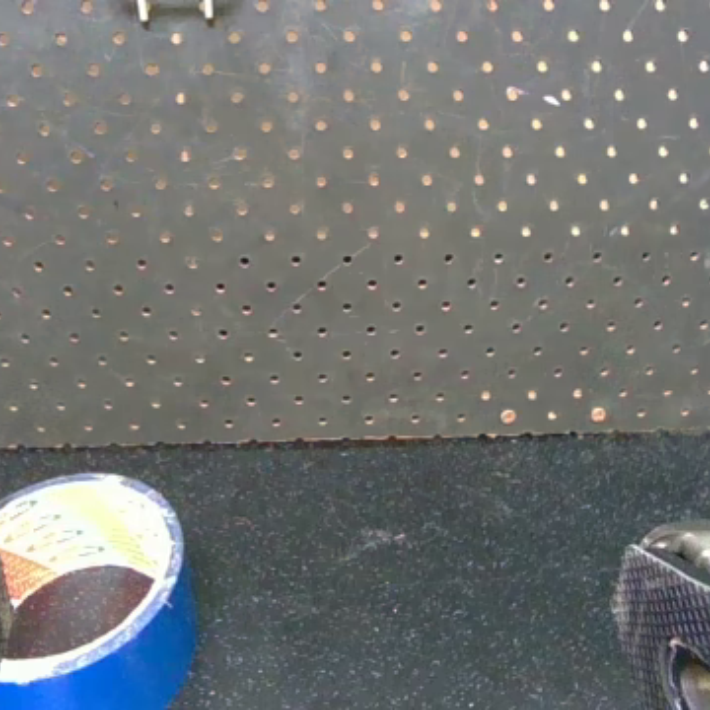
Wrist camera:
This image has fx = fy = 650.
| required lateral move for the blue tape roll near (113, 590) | left |
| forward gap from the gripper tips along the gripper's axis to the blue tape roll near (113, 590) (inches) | 4.9 |
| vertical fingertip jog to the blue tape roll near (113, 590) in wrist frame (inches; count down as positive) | +5.8 |
